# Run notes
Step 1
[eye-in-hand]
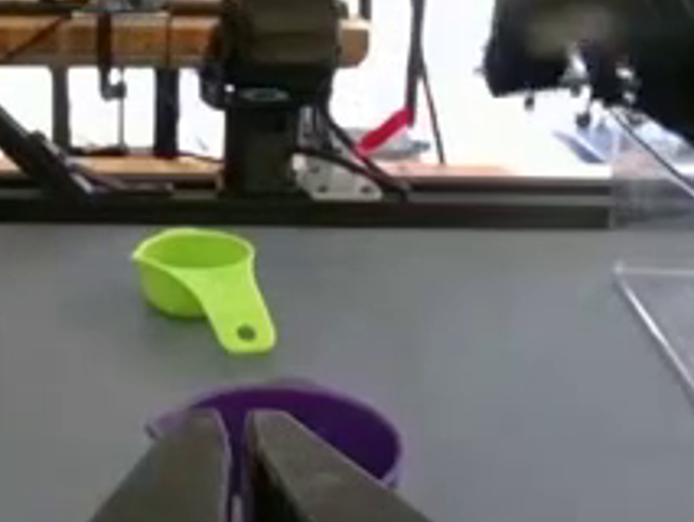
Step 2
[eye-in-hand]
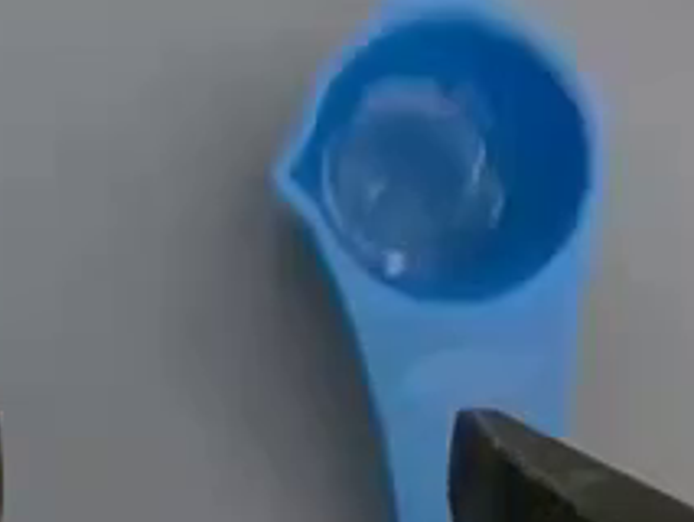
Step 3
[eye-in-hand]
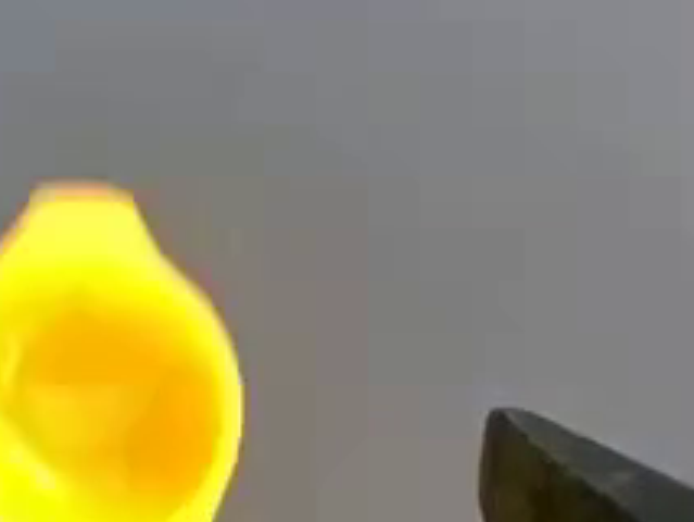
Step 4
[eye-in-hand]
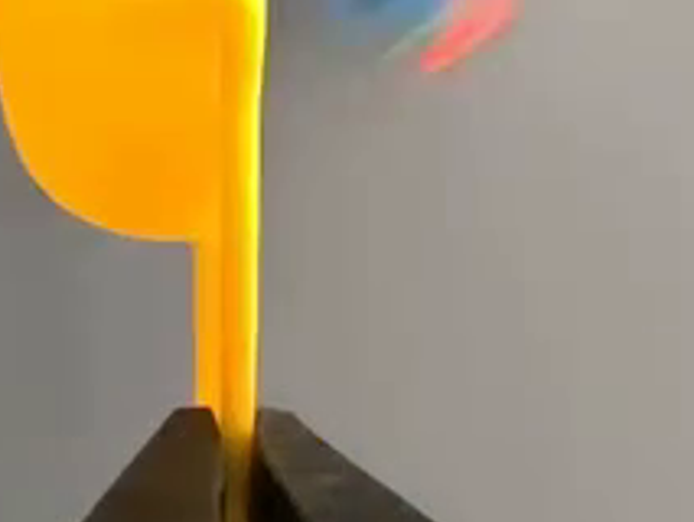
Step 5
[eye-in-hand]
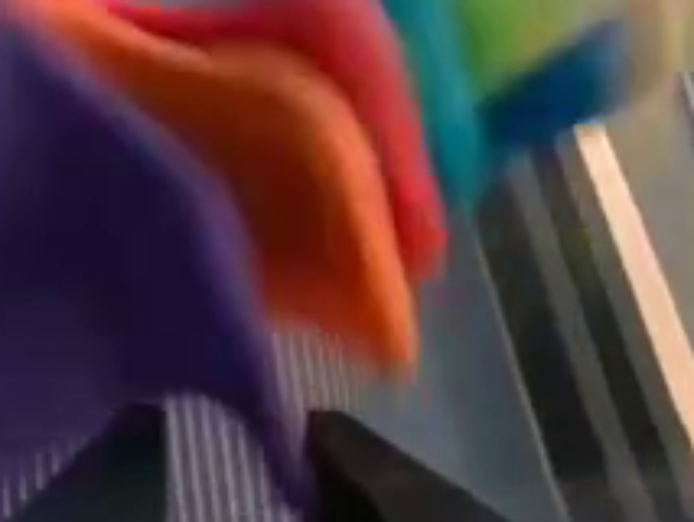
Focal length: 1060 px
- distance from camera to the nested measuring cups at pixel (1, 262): 5.2 inches.
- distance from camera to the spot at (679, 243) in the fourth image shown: 13.0 inches.
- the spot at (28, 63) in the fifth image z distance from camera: 5.1 inches.
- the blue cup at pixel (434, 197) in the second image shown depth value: 9.9 inches.
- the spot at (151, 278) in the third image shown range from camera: 7.1 inches.
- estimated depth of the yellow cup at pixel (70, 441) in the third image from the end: 7.1 inches.
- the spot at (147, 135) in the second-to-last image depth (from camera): 4.2 inches.
